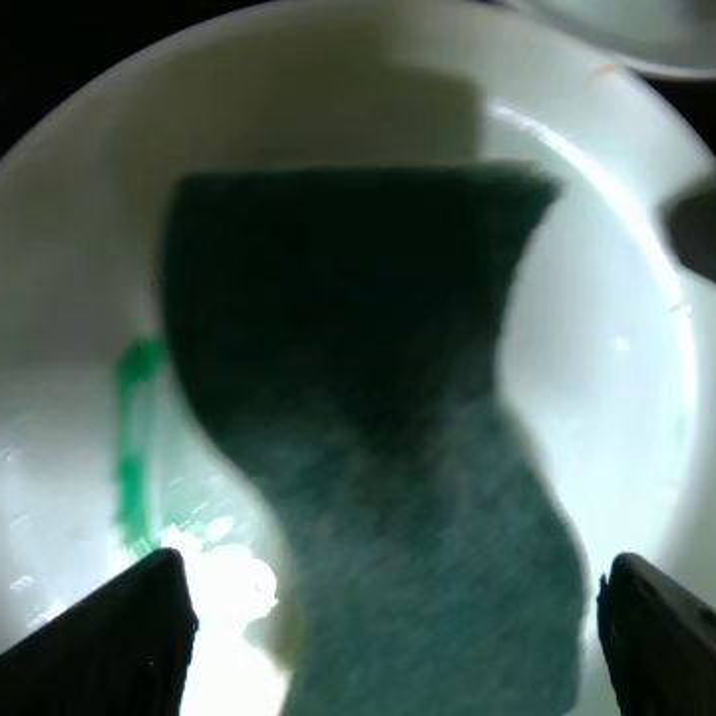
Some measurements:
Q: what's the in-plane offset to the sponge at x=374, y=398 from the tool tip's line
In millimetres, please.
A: left: 3, up: 17
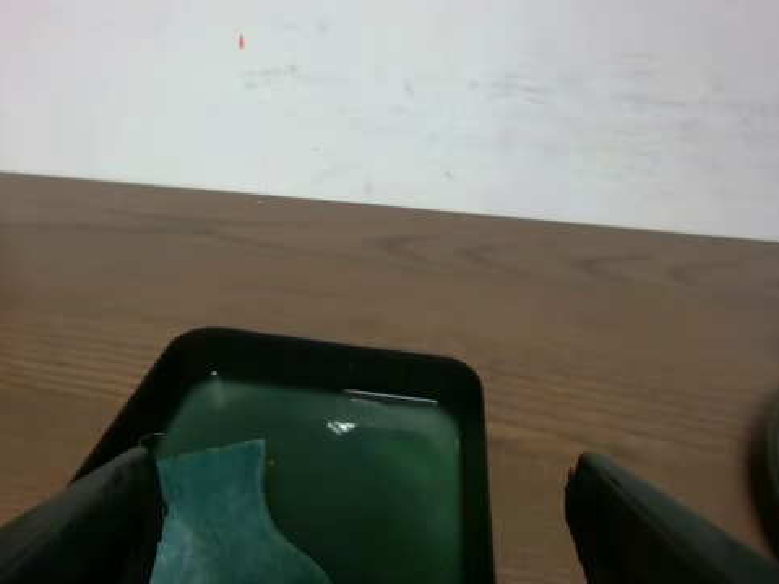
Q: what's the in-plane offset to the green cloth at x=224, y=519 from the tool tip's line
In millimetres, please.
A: left: 63, down: 126
